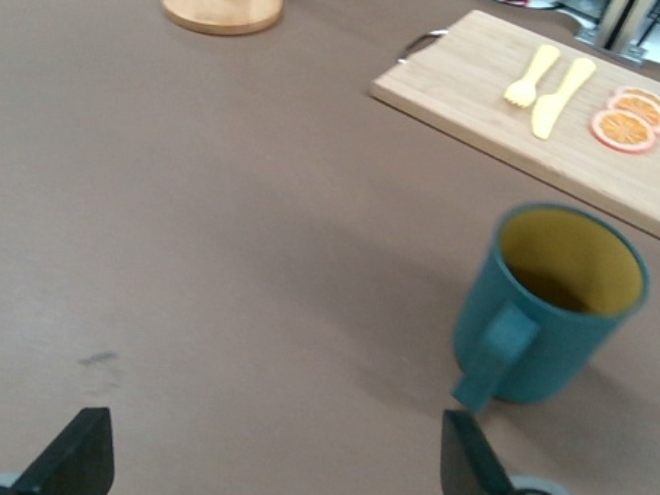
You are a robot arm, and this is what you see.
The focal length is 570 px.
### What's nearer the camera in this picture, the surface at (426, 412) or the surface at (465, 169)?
That would be the surface at (426, 412).

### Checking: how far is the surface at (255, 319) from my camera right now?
About 14.5 inches from the camera.

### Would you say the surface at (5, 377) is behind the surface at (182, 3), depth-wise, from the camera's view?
no

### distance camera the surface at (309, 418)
Around 12.9 inches.

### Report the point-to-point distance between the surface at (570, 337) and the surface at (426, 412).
Approximately 3.8 inches.

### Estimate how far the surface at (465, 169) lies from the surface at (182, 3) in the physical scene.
14.8 inches

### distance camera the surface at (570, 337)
The camera is 11.4 inches from the surface at (570, 337).

